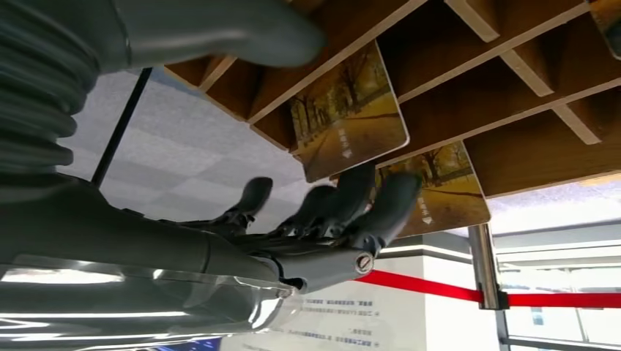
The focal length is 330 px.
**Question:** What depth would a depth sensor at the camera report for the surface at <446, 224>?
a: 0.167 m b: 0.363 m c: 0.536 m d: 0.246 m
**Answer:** a

